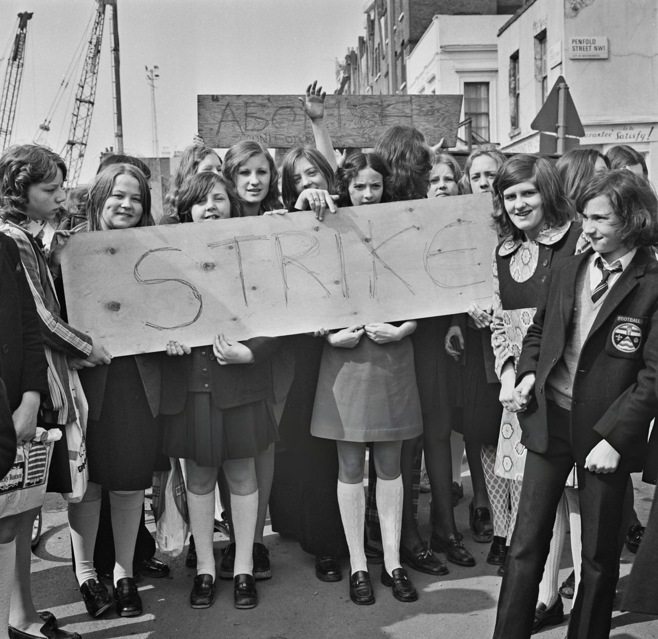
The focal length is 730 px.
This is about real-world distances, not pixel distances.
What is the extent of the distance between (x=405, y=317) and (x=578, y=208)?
115cm

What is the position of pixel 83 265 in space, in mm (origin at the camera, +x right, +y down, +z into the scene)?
(-1162, -256, 3428)

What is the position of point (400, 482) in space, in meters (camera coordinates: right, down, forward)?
(0.36, 0.82, 3.63)

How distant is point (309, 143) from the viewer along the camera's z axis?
18.9 ft

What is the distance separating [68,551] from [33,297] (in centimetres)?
203

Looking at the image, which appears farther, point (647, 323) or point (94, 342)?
point (94, 342)

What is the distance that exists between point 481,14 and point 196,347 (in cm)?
2603

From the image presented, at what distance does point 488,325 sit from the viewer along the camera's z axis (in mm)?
3779

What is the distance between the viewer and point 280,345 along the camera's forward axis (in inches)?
148

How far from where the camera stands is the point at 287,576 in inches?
151

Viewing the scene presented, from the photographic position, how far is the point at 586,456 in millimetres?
2719

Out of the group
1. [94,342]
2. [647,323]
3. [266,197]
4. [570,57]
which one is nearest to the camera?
[647,323]

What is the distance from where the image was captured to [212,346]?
3.53 meters

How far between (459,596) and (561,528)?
0.64 meters

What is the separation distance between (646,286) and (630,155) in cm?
207

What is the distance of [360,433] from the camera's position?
11.5 ft

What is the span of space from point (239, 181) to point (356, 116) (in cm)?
213

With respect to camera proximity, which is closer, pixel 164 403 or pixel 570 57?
pixel 164 403

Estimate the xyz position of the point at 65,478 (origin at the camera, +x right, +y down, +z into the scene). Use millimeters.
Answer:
(-1103, 667, 3031)

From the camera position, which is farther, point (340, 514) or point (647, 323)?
point (340, 514)

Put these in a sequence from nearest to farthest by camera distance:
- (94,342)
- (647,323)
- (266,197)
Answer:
1. (647,323)
2. (94,342)
3. (266,197)

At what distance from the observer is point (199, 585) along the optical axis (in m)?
3.51

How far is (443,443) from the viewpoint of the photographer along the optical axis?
4.02 metres
